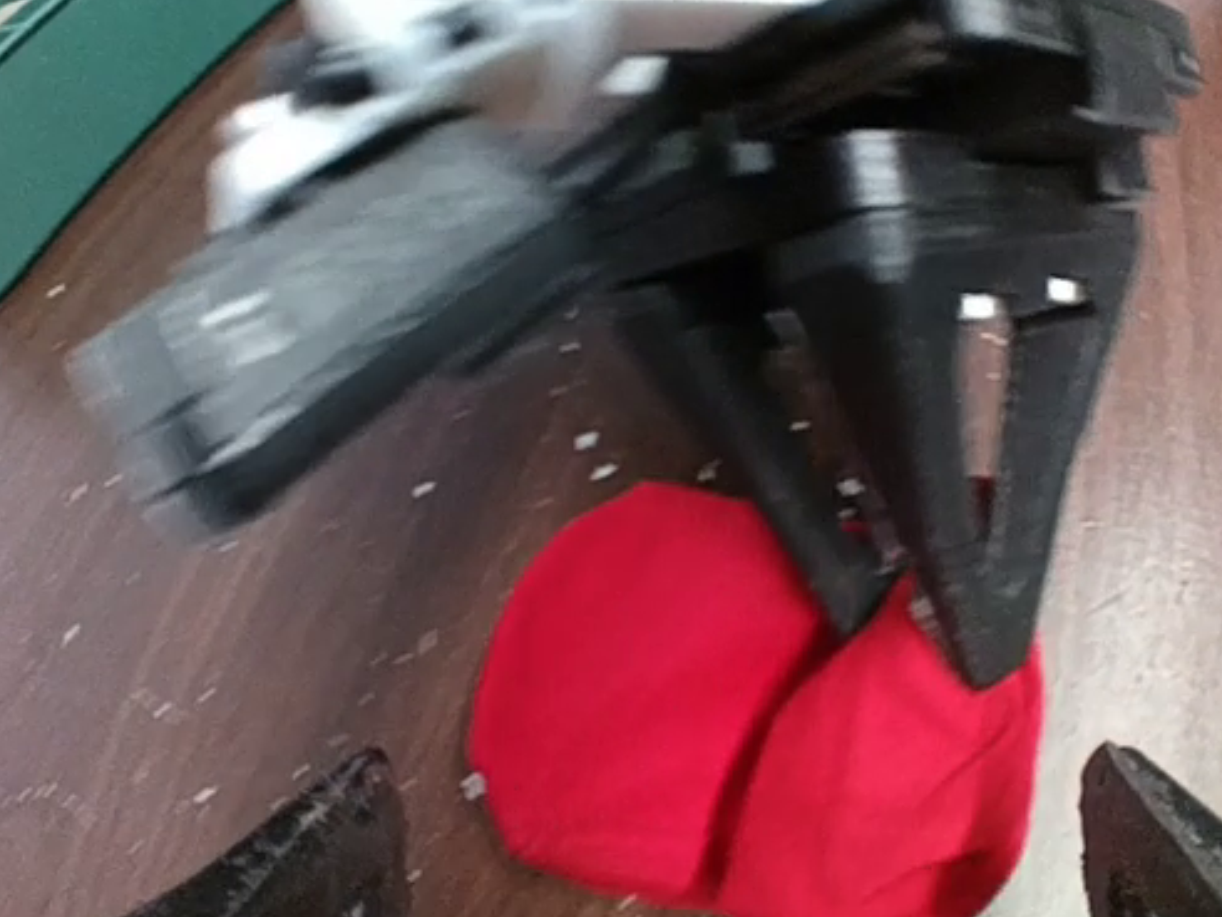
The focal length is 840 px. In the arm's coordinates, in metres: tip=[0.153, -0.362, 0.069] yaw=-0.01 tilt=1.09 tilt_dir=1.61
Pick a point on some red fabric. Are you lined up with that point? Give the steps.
Red fabric: pixel (681, 749)
Spot straight below the gripper: (763, 830)
Gap right in the image ≈ -0.015 m
Gap up in the image ≈ 0.016 m
Image right, in the arm's axes = (cos(yaw), sin(yaw)) = (cos(-0.01), sin(-0.01)) = (1.000, -0.010)
Image up, in the arm's axes = (-sin(yaw), cos(yaw)) = (0.010, 1.000)
Move = gap right · image right + gap up · image up = -0.015 · (1.000, -0.010) + 0.016 · (0.010, 1.000) = (-0.015, 0.016) m
New position = tip + move = (0.153, -0.362) + (-0.015, 0.016) = (0.138, -0.346) m
Length of the move = √((-0.015)² + 0.016²) = 0.022 m
Lined up (within 0.02 m)? 0.022 ≥ 0.02, so no
